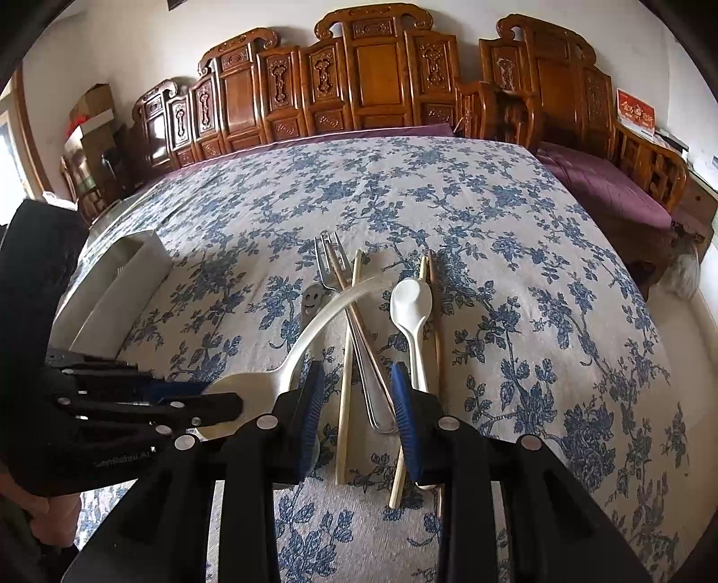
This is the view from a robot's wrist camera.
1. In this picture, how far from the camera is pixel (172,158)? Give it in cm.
approximately 126.8 centimeters
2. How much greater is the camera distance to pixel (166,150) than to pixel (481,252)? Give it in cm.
approximately 100.9 centimeters
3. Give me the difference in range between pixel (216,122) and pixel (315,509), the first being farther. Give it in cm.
approximately 99.4 centimeters
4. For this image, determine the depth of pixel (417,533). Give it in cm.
approximately 10.1 centimeters
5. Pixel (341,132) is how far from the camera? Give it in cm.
approximately 101.3 centimeters
